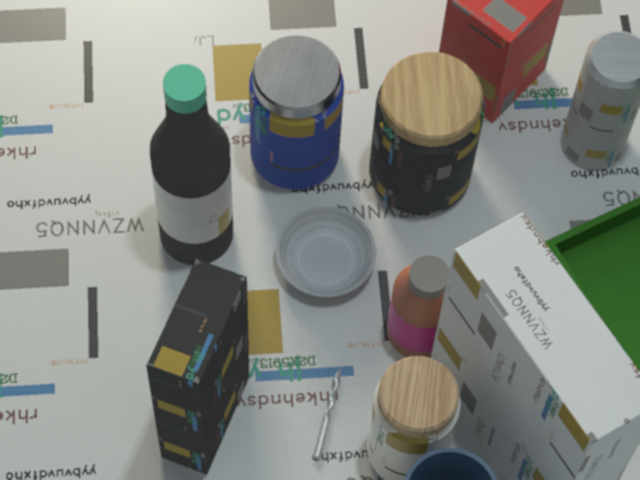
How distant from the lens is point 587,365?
1.154m

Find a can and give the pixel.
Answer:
[604, 101]

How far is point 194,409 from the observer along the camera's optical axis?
1.210 meters

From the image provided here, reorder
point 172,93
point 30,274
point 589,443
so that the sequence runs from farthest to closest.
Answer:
point 30,274 > point 172,93 > point 589,443

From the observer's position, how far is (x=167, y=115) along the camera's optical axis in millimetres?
1241

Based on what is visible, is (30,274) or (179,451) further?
(30,274)

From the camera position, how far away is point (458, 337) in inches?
50.15

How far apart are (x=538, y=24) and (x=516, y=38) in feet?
0.114

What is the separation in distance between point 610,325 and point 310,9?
1.249 feet

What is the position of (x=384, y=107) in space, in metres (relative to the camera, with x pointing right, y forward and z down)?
(0.049, 1.333, -0.101)

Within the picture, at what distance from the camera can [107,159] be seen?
1449 mm

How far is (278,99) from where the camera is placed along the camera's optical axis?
4.361 ft

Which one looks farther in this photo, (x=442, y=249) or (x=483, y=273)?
(x=442, y=249)

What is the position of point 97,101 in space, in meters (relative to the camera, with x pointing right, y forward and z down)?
(-0.187, 1.474, -0.116)

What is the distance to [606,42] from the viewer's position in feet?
4.441

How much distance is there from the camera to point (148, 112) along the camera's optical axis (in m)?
1.470

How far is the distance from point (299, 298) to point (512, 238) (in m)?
0.256

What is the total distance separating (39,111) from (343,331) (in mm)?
321
